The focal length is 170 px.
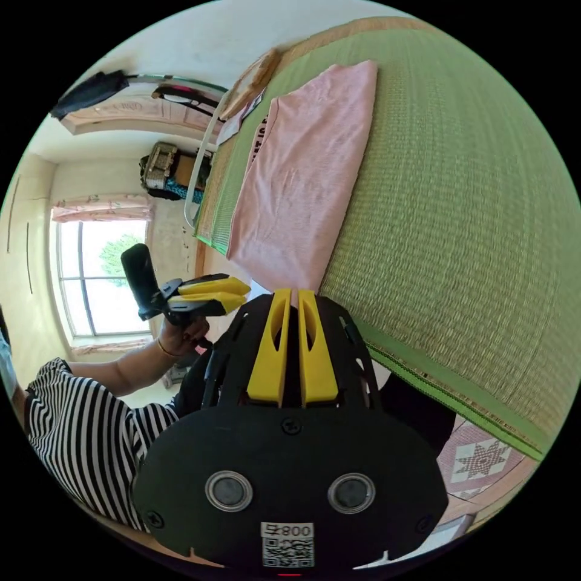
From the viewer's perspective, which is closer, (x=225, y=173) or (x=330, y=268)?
(x=330, y=268)

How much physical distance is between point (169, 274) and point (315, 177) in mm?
3131

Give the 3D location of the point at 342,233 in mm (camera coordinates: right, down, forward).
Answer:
(61, -73, 188)

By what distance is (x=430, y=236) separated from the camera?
0.117 metres

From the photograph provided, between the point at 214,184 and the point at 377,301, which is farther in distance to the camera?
the point at 214,184

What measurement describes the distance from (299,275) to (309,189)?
0.123 metres

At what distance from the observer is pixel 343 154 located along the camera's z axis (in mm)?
165

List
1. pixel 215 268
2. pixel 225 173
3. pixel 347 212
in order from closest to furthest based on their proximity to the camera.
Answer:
pixel 347 212 < pixel 225 173 < pixel 215 268

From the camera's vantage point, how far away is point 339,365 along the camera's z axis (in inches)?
2.74

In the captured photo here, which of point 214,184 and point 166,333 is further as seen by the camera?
point 214,184

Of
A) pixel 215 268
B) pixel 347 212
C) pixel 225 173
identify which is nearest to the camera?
pixel 347 212

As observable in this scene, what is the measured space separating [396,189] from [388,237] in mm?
55

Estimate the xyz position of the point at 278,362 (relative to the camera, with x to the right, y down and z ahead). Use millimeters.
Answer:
(-6, 29, 70)

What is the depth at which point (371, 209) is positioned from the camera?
16.0 cm

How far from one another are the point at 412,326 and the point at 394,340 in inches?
0.86

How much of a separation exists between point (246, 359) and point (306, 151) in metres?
0.297

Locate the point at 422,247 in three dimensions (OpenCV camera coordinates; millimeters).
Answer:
(120, -44, 124)

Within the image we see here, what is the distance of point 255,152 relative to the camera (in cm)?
31.0

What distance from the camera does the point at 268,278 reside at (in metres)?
0.275

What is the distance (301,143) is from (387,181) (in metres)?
0.176

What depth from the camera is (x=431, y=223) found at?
0.116m

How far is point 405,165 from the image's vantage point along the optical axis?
0.409 feet

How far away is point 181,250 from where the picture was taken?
2.431 metres
